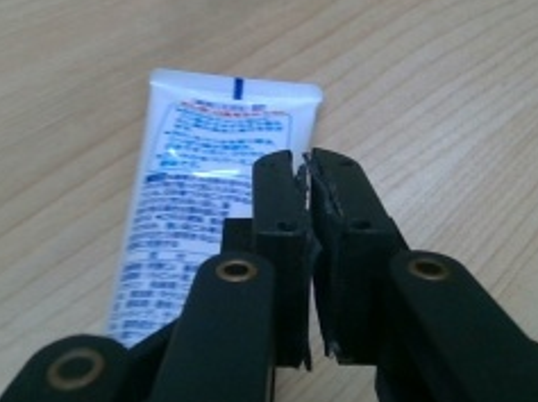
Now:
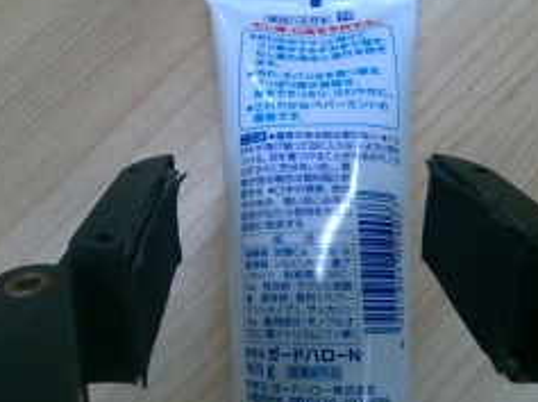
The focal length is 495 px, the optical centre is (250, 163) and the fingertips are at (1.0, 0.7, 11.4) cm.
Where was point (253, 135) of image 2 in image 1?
[155, 175]
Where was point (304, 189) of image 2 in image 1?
[185, 218]
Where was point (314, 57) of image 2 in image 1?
[224, 130]
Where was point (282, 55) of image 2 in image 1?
[198, 125]
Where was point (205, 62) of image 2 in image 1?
[140, 132]
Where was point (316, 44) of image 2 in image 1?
[229, 122]
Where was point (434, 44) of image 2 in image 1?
[332, 141]
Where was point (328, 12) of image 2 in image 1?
[245, 104]
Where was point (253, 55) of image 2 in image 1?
[173, 121]
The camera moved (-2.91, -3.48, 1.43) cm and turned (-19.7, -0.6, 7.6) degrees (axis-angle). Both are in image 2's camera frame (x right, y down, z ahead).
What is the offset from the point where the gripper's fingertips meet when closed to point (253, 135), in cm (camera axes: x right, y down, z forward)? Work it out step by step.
Match in image 1: (155, 175)
Lens distortion: small
With the camera's turn undone = (155, 175) rotated by (19.7, 0.6, -7.6) degrees = (147, 13)
Parallax in y = 13 − 135 = -122 px
Pixels from centre = 13 − 163 = -150 px
Depth = (focal length × move down − pixels from centre × move ahead) / parallax = (495 × (-3.48) − (-150) × 1.43) / (-122) = (-1722.6 − (-214.5)) / (-122) = -1508.1 / (-122) = 12.4 cm
Right of the camera = (x − centre x) × depth / focal length = (253 − 250) × 12.4 / 495 = 0.1 cm
Down from the camera = (y − centre y) × depth / focal length = (135 − 163) × 12.4 / 495 = -0.7 cm
Offset = (right, down, depth) − fingertips = (0.1, -0.7, 12.4) − (1.0, 0.7, 11.4) = (-0.9, -1.4, 1.0) cm
Is that point where the fingertips would close? maybe
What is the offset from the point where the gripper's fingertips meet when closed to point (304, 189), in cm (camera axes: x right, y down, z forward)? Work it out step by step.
Match in image 1: (185, 218)
Lens distortion: small
With the camera's turn undone = (185, 218) rotated by (19.7, 0.6, -7.6) degrees = (186, 54)
Parallax in y = 54 − 189 = -135 px
Pixels from centre = 54 − 163 = -109 px
Depth = (focal length × move down − pixels from centre × move ahead) / parallax = (495 × (-3.48) − (-109) × 1.43) / (-135) = (-1722.6 − (-155.87)) / (-135) = -1566.73 / (-135) = 11.6 cm
Right of the camera = (x − centre x) × depth / focal length = (304 − 250) × 11.6 / 495 = 1.3 cm
Down from the camera = (y − centre y) × depth / focal length = (189 − 163) × 11.6 / 495 = 0.6 cm
Offset = (right, down, depth) − fingertips = (1.3, 0.6, 11.6) − (1.0, 0.7, 11.4) = (0.3, -0.1, 0.2) cm
Is that point where the fingertips would close? yes
